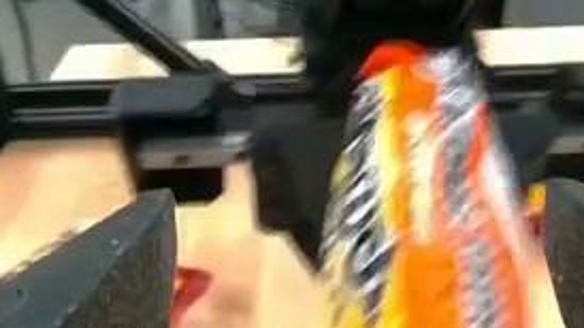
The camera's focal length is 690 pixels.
Along the camera's viewing axis, the spot at pixel [43, 277] is 0.076 metres out.
The segment joining the spot at pixel [177, 120] and the spot at pixel [122, 120] has a length of 0.020 metres.
The distance from the camera to the spot at pixel [175, 150] exceeds that to the spot at pixel [24, 290] by 0.155 metres.
The camera is separated from the spot at pixel [177, 120] by 0.226 metres.
